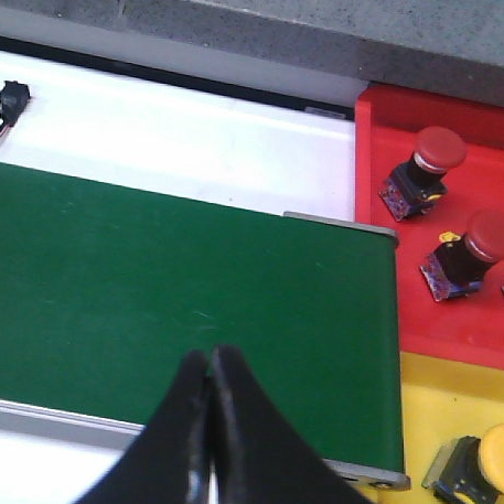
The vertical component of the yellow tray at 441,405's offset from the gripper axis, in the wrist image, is 16.3 cm down.
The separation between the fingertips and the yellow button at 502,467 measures 23.6 cm.
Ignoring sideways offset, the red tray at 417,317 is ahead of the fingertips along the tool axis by 26.3 cm.
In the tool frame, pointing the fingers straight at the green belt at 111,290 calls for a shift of 6.0 cm left and 6.6 cm down.
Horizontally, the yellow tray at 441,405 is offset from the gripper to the right.
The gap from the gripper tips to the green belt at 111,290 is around 20.9 cm.
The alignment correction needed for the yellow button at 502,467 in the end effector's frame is 14.7 cm right and 13.4 cm down.
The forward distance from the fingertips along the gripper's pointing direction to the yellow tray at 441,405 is 21.4 cm.
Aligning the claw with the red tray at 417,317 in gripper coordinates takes 15.2 cm right and 12.2 cm down.
